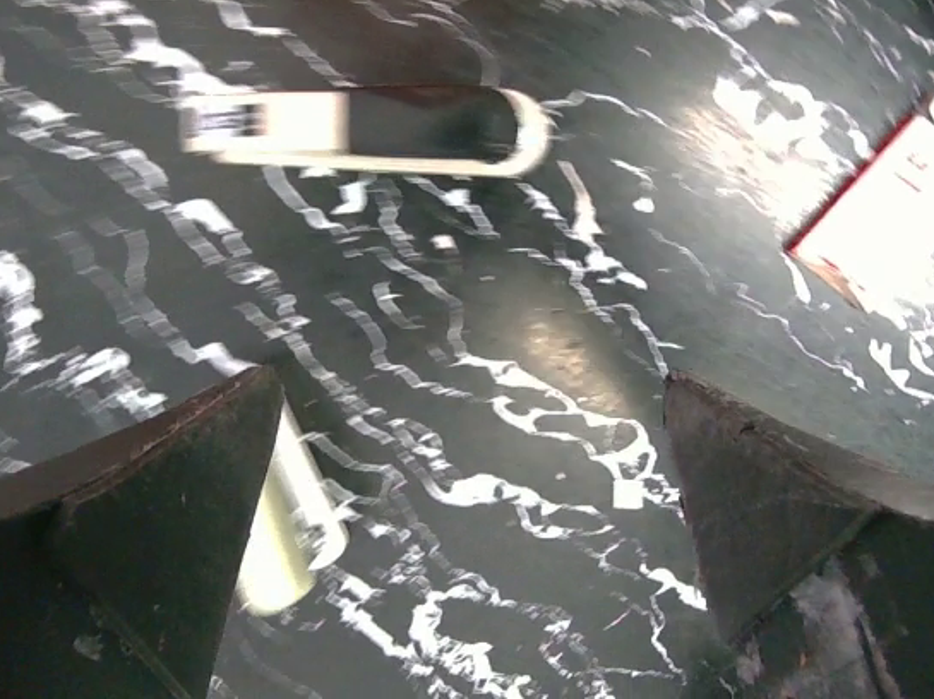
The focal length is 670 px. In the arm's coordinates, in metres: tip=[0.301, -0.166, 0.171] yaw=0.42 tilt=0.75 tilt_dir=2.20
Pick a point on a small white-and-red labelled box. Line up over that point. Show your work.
Small white-and-red labelled box: at (910, 204)
Going straight down, the gripper lands at: (537, 289)
Offset right in the image ≈ 0.145 m
Offset up in the image ≈ 0.041 m
Image right, in the arm's axes = (cos(yaw), sin(yaw)) = (cos(0.42), sin(0.42)) = (0.913, 0.408)
Image up, in the arm's axes = (-sin(yaw), cos(yaw)) = (-0.408, 0.913)
Move = offset right × image right + offset up × image up = 0.145 × (0.913, 0.408) + 0.041 × (-0.408, 0.913) = (0.116, 0.097) m
Target = tip + move = (0.301, -0.166) + (0.116, 0.097) = (0.417, -0.069) m
Length of the move = √(0.116² + 0.097²) = 0.151 m
Lined up before the move (within 0.02 m)? 0.151 ≥ 0.02, so no
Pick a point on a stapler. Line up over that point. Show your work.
Stapler: at (424, 132)
Going straight down, the gripper lands at: (537, 289)
Offset right in the image ≈ -0.037 m
Offset up in the image ≈ 0.065 m
Image right, in the arm's axes = (cos(yaw), sin(yaw)) = (cos(0.42), sin(0.42)) = (0.913, 0.408)
Image up, in the arm's axes = (-sin(yaw), cos(yaw)) = (-0.408, 0.913)
Move = offset right × image right + offset up × image up = -0.037 × (0.913, 0.408) + 0.065 × (-0.408, 0.913) = (-0.060, 0.044) m
Target = tip + move = (0.301, -0.166) + (-0.060, 0.044) = (0.241, -0.122) m
Length of the move = √((-0.060)² + 0.044²) = 0.074 m
Lined up before the move (within 0.02 m)? 0.074 ≥ 0.02, so no
